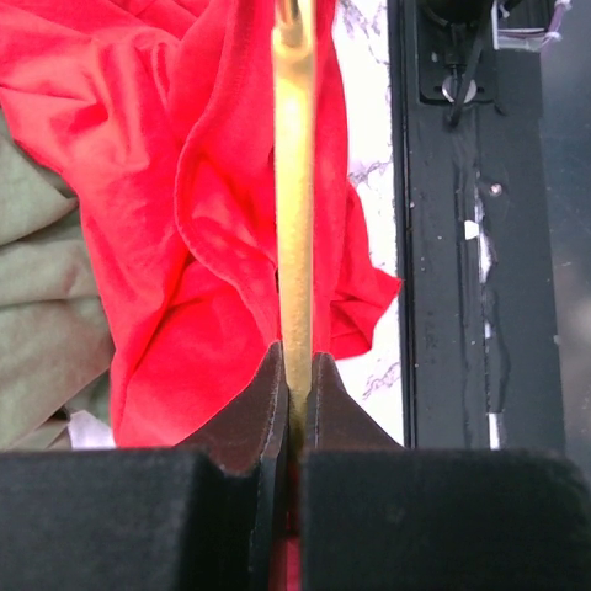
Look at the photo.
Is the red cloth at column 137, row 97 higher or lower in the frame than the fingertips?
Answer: Higher.
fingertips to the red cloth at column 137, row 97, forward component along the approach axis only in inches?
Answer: 8 inches.
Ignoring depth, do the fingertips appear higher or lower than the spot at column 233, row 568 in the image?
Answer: Higher.
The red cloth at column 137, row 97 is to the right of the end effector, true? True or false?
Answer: false
